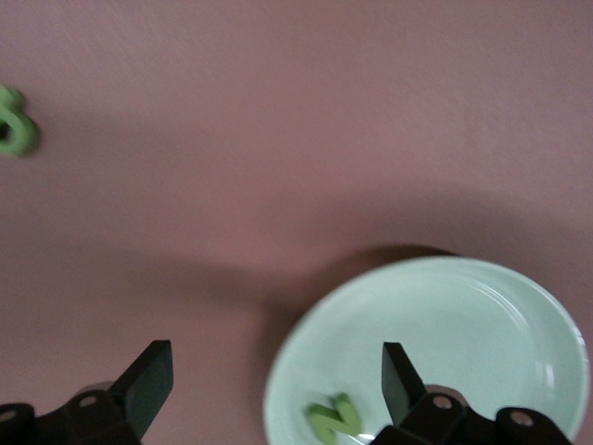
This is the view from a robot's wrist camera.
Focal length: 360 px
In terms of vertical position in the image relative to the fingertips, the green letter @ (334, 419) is further down.
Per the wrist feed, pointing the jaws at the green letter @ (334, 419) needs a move down.
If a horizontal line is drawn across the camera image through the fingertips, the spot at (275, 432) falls below it.
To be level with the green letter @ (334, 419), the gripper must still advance 3 inches.
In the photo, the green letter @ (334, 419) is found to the right of the gripper.
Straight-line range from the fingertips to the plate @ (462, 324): 5 inches.
